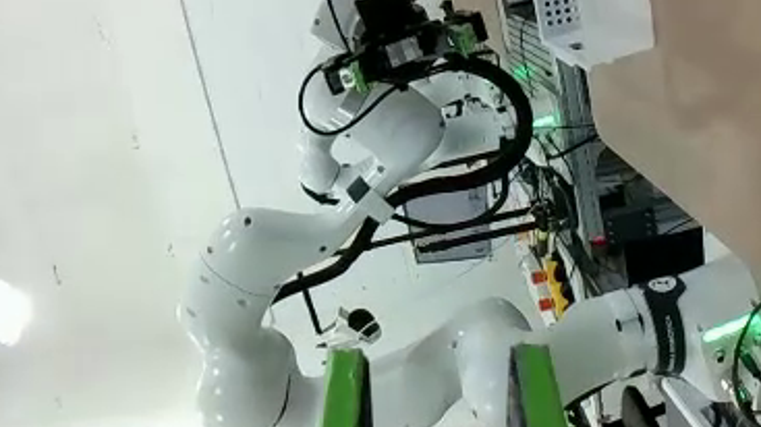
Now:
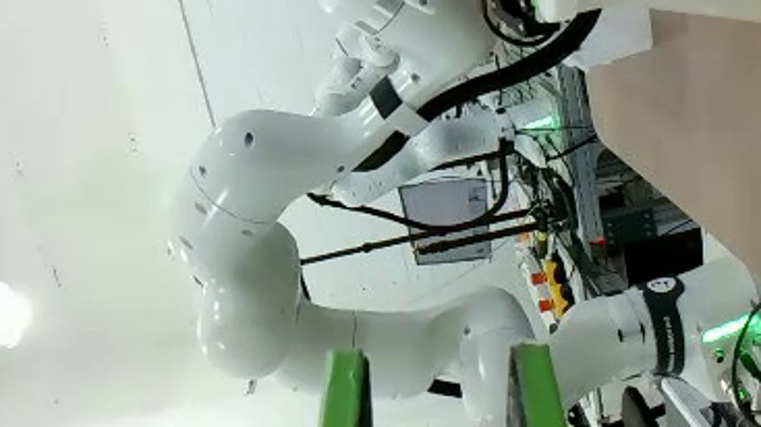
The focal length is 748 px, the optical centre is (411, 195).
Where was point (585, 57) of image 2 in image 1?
[587, 55]
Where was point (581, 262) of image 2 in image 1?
[582, 261]
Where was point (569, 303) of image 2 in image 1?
[569, 302]
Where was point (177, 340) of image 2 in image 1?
[177, 338]
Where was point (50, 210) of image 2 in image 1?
[51, 208]
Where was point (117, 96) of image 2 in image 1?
[117, 94]
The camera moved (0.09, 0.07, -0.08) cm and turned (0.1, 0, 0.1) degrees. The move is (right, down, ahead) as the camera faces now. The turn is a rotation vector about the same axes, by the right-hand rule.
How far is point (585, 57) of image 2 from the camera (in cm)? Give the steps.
Same point in image 1: (587, 55)
Lens distortion: small
Without the rotation = (587, 55) rotated by (-0.1, 0, -0.1) degrees = (587, 56)
Shift in x = 587 - 585 = 2 px, too small to triangulate
Depth by eye ≈ 72.6 cm
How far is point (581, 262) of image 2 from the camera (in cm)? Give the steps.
Same point in image 1: (582, 261)
Lens distortion: small
Without the rotation = (582, 261) rotated by (-0.1, 0, -0.1) degrees = (582, 262)
Shift in x = 582 - 581 = 1 px, too small to triangulate
Depth by eye ≈ 209.7 cm
